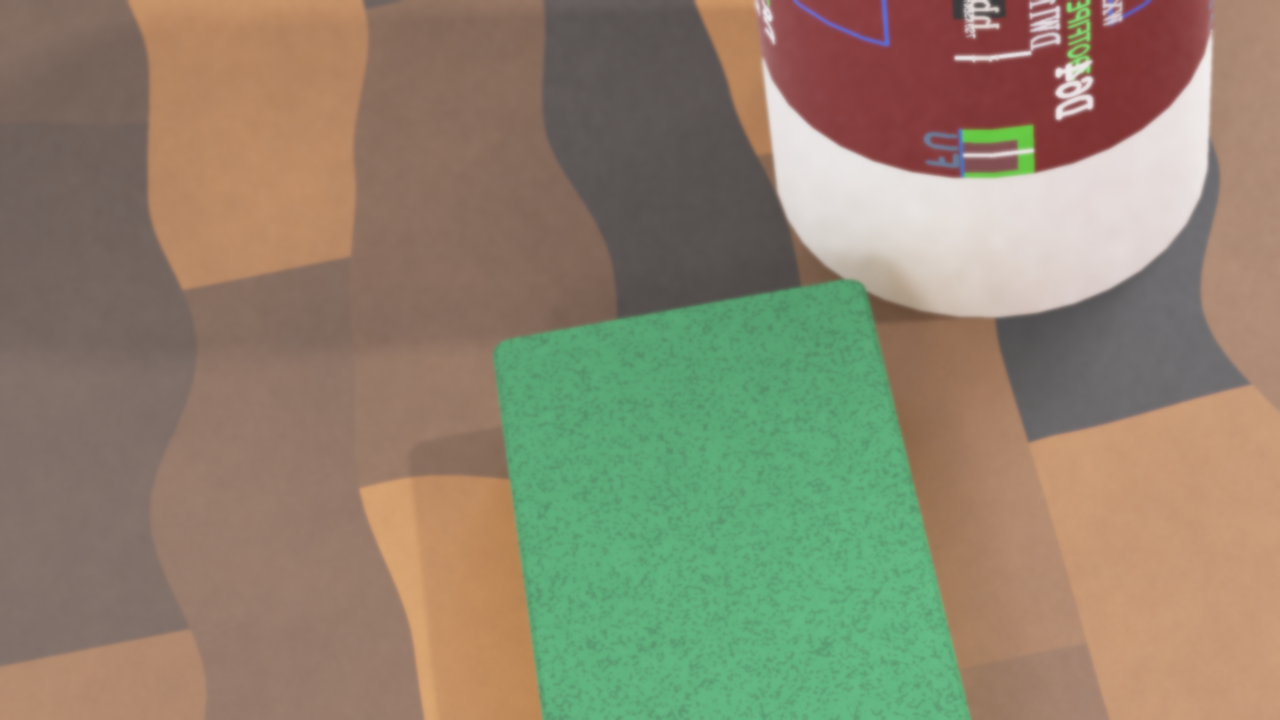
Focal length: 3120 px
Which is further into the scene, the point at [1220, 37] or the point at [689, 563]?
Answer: point at [1220, 37]
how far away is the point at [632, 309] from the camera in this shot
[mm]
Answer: 624
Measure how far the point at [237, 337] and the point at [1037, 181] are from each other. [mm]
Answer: 165
